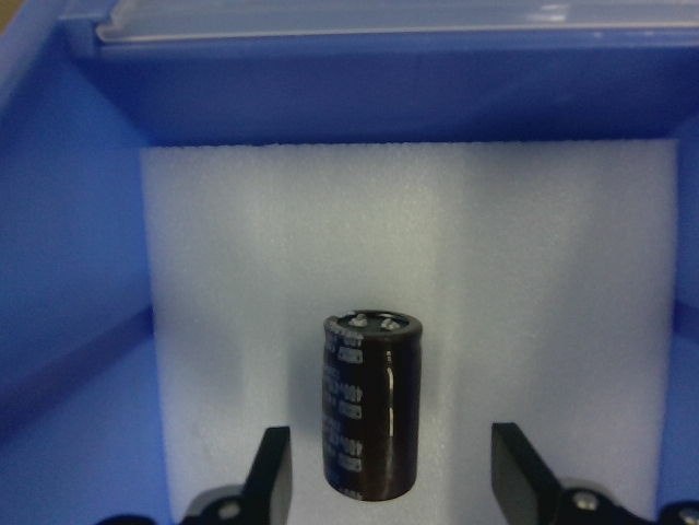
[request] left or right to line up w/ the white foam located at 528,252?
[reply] Right.
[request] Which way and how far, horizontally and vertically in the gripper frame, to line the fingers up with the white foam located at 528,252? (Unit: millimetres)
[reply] Right 52mm / up 60mm.
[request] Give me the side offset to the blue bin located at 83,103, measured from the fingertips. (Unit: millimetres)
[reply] Left 90mm.
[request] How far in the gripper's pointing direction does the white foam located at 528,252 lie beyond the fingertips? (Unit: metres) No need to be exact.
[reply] 0.03m.
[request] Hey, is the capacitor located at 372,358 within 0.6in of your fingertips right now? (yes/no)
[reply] No.
